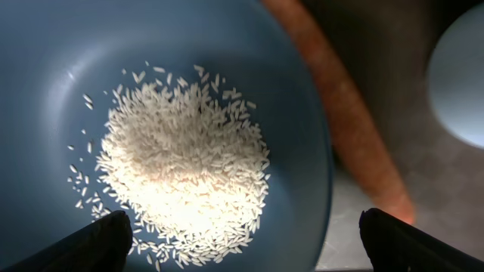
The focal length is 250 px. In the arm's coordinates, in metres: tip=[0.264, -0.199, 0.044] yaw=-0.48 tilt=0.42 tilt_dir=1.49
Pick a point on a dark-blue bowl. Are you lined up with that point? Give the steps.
Dark-blue bowl: pixel (72, 41)
Going straight down, the gripper lands at: (255, 191)
Error right in the image ≈ -0.110 m
Error up in the image ≈ 0.086 m
Image right, in the arm's axes = (cos(yaw), sin(yaw)) = (cos(-0.48), sin(-0.48)) = (0.887, -0.462)
Image up, in the arm's axes = (-sin(yaw), cos(yaw)) = (0.462, 0.887)
Move = error right × image right + error up × image up = -0.110 × (0.887, -0.462) + 0.086 × (0.462, 0.887) = (-0.058, 0.127) m
Target = tip + move = (0.264, -0.199) + (-0.058, 0.127) = (0.206, -0.072) m
Length of the move = √((-0.058)² + 0.127²) = 0.140 m
Lined up (within 0.02 m)? 0.140 ≥ 0.02, so no
